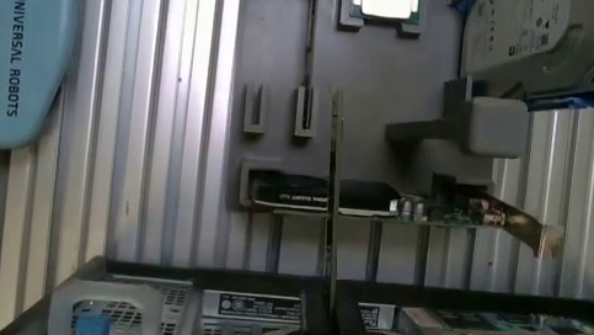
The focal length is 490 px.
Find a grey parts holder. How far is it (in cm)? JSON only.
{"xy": [311, 41], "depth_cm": 36.2}
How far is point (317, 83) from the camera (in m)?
0.36
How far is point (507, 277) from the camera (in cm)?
39.5
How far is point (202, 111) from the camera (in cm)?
36.3
